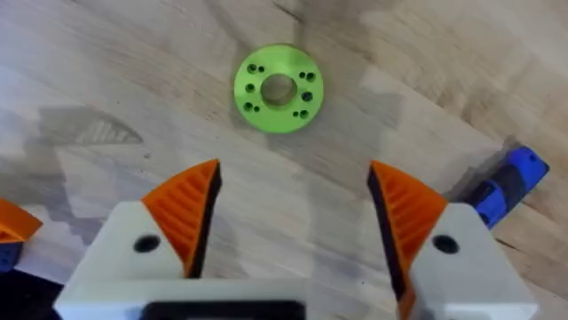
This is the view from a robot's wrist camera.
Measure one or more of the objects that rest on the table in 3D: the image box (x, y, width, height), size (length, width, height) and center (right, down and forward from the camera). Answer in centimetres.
- green plastic ring: [233, 44, 91, 89], [8.6, 8.6, 2.2], [-0.5, -7.2, 33.0] cm
- blue plastic object: [465, 147, 84, 81], [9.0, 4.0, 3.9], [25.4, 2.6, 37.6] cm

